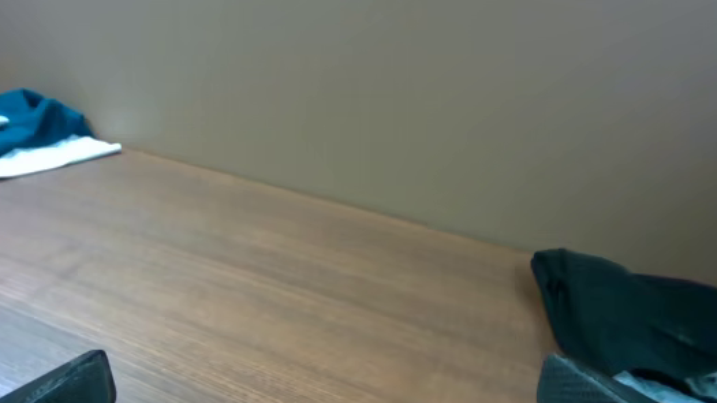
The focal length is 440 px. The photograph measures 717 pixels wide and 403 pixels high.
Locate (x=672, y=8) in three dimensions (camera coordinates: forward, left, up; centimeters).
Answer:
(46.8, -31.9, 19.6)

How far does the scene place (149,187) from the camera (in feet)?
1.990

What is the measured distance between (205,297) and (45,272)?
15.6 centimetres

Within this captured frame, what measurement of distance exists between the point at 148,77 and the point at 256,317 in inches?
18.51

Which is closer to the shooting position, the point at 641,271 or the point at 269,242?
the point at 269,242

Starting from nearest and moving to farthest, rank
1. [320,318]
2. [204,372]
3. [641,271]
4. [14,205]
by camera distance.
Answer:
1. [204,372]
2. [320,318]
3. [14,205]
4. [641,271]

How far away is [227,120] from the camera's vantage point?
2.177ft

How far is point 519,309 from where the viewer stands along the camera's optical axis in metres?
0.475

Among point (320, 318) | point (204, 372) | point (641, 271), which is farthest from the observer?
point (641, 271)

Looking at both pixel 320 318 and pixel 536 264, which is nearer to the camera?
pixel 320 318

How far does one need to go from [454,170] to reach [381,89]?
142 millimetres

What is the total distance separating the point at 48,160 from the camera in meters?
0.629

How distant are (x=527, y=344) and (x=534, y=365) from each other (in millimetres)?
27

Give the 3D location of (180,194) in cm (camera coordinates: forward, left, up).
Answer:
(60.4, 24.7, 0.9)

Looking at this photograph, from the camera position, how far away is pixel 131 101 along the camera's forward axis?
0.700m

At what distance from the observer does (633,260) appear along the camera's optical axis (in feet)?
1.890

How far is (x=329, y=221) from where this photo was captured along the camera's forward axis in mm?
599

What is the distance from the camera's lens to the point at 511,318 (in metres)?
0.457

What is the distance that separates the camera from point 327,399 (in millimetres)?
325

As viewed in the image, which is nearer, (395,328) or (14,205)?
(395,328)

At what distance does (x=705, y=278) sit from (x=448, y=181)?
0.331 meters

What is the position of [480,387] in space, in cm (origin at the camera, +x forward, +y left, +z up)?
(36.2, -9.9, -15.2)

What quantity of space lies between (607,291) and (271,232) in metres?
0.370
